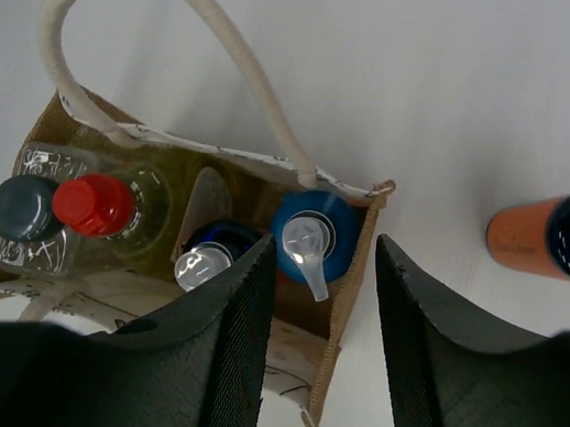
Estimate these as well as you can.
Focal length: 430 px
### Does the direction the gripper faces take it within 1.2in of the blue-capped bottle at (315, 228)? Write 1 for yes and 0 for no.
0

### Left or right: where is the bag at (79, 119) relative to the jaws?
left

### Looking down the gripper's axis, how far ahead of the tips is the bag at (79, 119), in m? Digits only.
0.105

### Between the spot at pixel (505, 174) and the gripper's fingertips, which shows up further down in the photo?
the gripper's fingertips

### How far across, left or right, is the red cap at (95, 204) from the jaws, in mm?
left by 104

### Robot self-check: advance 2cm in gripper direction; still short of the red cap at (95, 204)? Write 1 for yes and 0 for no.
1

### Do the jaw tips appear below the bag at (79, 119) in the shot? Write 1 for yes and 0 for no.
1

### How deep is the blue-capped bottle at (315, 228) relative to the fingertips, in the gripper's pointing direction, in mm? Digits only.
37

